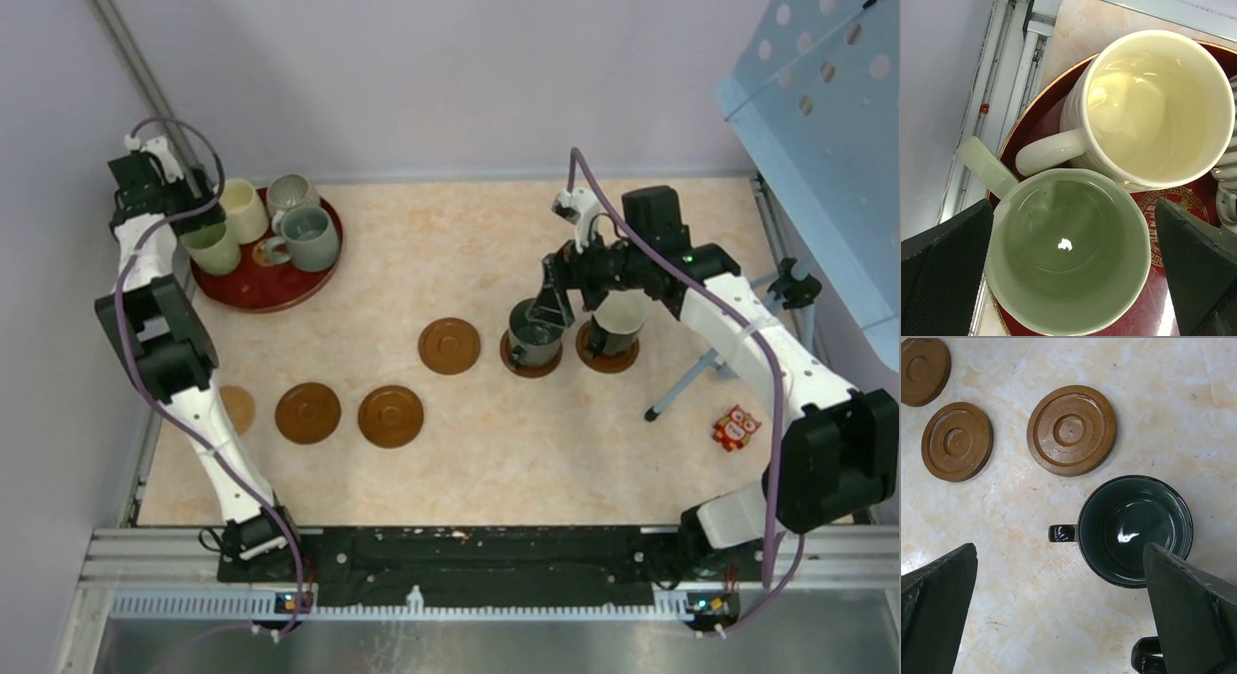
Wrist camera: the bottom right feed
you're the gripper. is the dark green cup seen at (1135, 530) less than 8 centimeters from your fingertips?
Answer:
no
